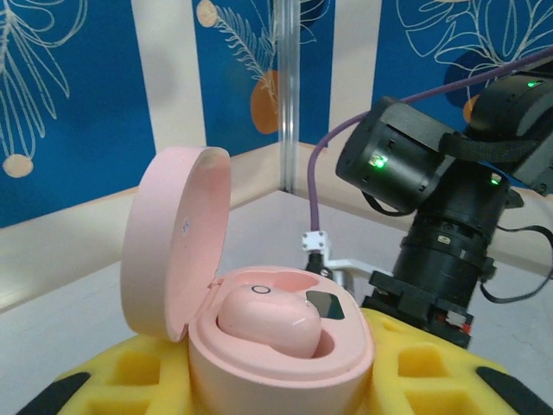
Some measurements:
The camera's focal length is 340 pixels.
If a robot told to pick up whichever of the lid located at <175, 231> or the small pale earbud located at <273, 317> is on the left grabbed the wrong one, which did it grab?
the small pale earbud
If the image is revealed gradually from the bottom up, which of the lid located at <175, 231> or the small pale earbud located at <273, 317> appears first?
the small pale earbud
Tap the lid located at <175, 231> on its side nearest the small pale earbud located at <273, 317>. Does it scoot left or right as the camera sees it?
left
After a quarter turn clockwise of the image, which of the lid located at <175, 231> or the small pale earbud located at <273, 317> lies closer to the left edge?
the small pale earbud
